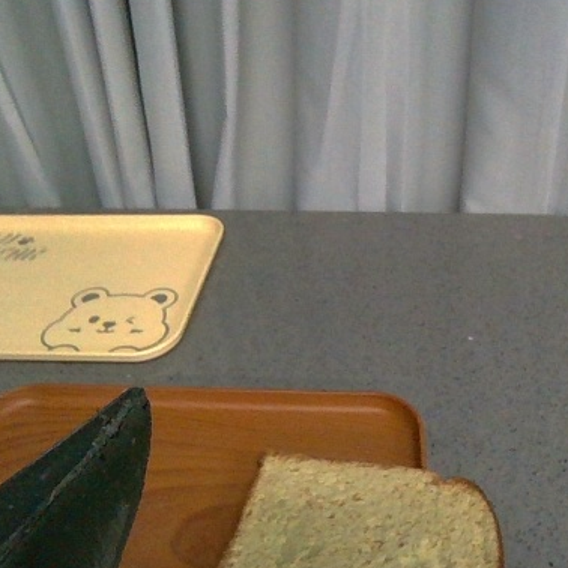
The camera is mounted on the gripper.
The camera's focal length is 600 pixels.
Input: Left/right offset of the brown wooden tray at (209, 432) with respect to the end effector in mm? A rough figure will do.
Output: left: 105
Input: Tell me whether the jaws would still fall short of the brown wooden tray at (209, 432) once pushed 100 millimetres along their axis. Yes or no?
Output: yes
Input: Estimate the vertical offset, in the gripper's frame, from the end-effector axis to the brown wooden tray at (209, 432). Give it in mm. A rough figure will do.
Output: down: 233
